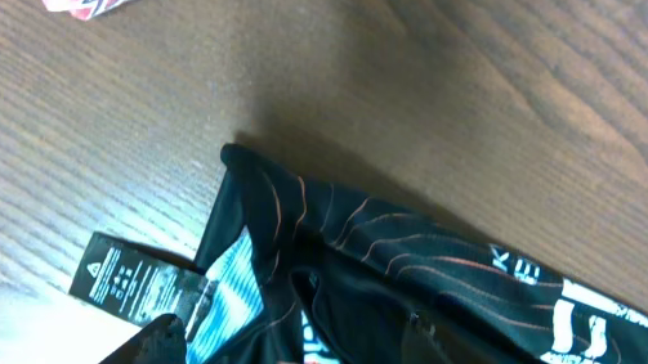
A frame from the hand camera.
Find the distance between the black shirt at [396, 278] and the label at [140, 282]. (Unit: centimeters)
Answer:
I get 11.4cm.
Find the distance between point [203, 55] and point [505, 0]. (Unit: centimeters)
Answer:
I get 14.7cm.
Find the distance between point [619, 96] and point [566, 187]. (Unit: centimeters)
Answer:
I get 5.3cm.
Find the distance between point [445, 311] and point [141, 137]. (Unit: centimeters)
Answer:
I get 15.9cm.
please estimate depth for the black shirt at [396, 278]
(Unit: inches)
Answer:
I'd estimate 7.6in.
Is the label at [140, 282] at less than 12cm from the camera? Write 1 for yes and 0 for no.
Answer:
0
